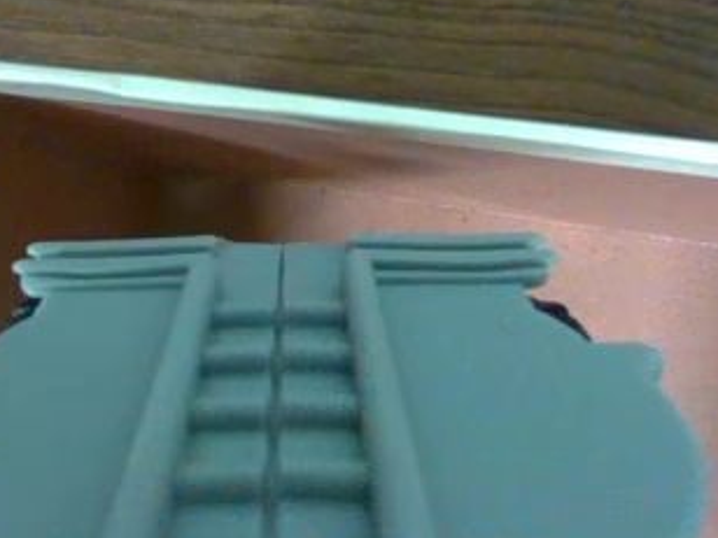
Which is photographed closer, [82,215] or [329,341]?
[329,341]

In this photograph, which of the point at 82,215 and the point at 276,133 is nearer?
the point at 276,133

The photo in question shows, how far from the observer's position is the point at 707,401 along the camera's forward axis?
0.546 feet

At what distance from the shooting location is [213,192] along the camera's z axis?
174mm

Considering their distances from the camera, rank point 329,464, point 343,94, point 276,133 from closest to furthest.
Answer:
point 329,464 < point 276,133 < point 343,94

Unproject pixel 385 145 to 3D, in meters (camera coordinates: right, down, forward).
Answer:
(0.003, -0.017, 0.104)

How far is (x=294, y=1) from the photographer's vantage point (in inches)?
6.82

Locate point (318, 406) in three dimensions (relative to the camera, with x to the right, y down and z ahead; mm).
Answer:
(-4, 12, 66)

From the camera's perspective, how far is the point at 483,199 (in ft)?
0.493

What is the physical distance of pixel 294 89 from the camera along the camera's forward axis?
173mm

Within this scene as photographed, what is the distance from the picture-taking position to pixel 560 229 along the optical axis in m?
0.168

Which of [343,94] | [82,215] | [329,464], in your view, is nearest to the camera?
[329,464]

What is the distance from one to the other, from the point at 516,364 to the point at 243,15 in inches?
5.05

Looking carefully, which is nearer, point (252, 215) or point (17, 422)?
point (17, 422)

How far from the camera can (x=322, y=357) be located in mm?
73

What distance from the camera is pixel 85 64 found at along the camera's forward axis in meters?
0.176

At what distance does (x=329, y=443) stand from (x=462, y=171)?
63mm

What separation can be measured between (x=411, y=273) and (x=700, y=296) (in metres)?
0.104

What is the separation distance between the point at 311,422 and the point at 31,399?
0.084ft

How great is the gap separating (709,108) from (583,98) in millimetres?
25

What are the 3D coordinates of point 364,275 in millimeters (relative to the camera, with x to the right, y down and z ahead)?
(0, 1, 82)

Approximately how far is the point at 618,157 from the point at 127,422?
0.063 m

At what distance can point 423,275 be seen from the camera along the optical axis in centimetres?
8.5
